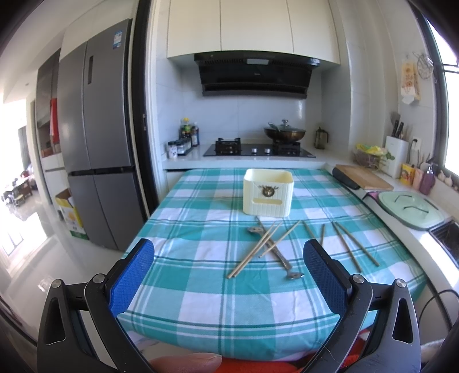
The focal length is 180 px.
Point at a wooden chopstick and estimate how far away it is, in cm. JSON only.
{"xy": [338, 224], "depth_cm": 50.6}
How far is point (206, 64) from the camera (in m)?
1.048
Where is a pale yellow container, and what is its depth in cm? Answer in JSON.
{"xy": [268, 189], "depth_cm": 53.8}
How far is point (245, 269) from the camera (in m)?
0.382
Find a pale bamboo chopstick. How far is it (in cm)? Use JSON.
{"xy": [297, 223], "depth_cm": 53.1}
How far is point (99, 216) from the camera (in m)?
1.205
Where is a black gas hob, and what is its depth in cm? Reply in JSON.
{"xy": [222, 147], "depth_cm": 122.4}
